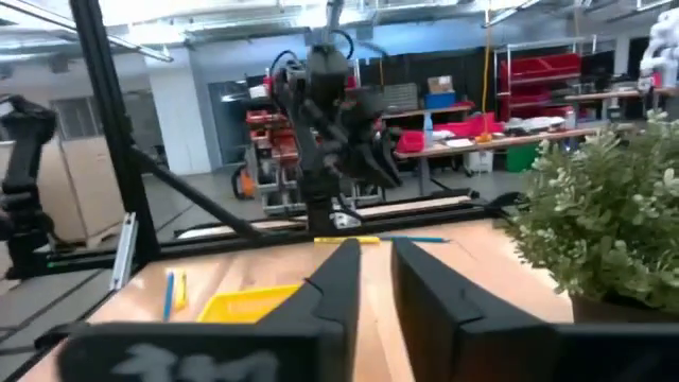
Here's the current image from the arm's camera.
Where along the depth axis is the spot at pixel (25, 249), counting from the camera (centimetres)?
67.3
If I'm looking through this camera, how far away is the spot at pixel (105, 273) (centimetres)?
64.4
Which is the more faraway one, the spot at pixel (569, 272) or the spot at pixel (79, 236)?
spot at pixel (79, 236)
